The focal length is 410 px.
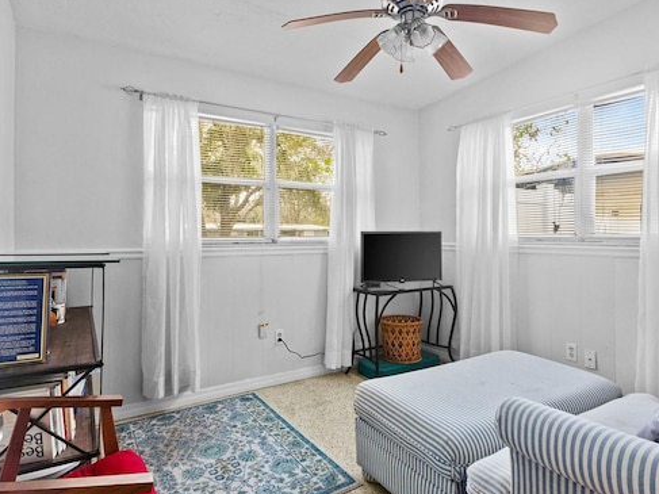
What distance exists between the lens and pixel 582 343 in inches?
106

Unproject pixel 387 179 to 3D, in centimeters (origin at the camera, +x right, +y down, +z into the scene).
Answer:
(57, -66, 400)

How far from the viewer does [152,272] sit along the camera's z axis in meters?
2.81

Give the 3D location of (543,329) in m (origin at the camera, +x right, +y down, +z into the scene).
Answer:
(1.56, 0.60, 2.94)

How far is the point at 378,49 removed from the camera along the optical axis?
2.15 metres

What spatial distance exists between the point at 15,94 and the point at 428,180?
3233 mm

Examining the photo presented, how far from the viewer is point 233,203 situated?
3.27 meters

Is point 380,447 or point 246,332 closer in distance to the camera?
point 380,447

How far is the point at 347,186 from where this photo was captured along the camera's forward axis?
359 cm

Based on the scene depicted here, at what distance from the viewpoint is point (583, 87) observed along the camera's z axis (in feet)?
8.75

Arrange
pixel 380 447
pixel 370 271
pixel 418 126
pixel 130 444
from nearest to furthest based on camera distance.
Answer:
pixel 380 447
pixel 130 444
pixel 370 271
pixel 418 126

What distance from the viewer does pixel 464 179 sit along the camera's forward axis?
3.47m

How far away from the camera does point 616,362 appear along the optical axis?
2.50m

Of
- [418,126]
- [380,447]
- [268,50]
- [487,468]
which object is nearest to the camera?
[487,468]

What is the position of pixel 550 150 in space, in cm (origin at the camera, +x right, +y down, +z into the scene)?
(165, -72, 301)

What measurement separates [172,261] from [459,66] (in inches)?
85.6

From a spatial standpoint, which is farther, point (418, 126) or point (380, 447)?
point (418, 126)

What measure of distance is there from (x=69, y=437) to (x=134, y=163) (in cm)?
193

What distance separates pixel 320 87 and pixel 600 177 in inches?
88.6

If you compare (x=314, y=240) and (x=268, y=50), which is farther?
(x=314, y=240)

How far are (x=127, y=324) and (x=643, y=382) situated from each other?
318 cm

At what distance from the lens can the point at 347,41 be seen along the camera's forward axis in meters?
2.76

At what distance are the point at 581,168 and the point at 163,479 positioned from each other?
3.16 meters
